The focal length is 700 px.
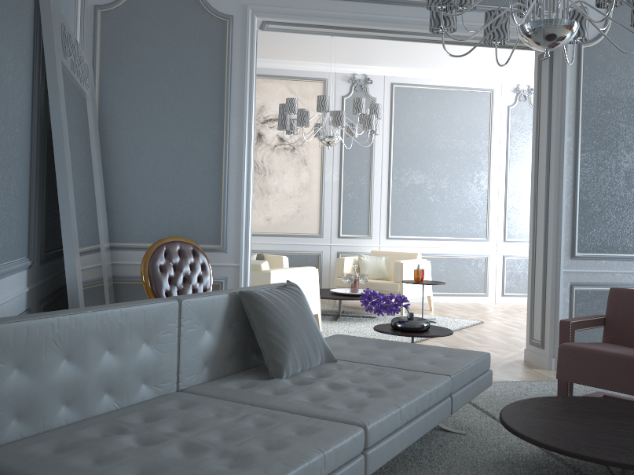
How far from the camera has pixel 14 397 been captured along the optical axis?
1.77 meters

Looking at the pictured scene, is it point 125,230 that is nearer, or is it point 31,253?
point 31,253

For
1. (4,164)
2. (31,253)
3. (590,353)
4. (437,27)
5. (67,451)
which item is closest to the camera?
(67,451)

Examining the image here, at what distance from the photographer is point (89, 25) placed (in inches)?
159

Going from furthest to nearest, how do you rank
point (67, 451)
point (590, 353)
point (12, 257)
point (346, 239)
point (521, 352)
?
1. point (346, 239)
2. point (521, 352)
3. point (590, 353)
4. point (12, 257)
5. point (67, 451)

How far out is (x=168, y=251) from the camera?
388 cm

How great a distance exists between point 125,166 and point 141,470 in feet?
9.09

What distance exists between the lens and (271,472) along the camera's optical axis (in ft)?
5.35

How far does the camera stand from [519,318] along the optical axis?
23.7 ft

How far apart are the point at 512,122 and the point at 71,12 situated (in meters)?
6.21

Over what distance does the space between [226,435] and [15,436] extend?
54 centimetres

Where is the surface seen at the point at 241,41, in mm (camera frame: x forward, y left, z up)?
(4211, 460, 1198)

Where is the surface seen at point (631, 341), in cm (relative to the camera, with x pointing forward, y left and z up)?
(378, -167, -55)

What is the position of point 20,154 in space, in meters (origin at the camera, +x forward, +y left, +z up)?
(2.42, 1.05, 0.29)

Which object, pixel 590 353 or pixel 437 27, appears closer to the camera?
pixel 437 27

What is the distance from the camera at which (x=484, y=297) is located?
851 centimetres

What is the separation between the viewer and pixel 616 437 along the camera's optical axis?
2441 millimetres

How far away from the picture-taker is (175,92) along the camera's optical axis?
13.6 feet

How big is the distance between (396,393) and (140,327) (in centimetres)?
89

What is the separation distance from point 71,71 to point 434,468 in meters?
2.28

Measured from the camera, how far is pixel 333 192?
8.09 meters

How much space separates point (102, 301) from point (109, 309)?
5.25ft

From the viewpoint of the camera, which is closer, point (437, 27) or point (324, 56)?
point (437, 27)
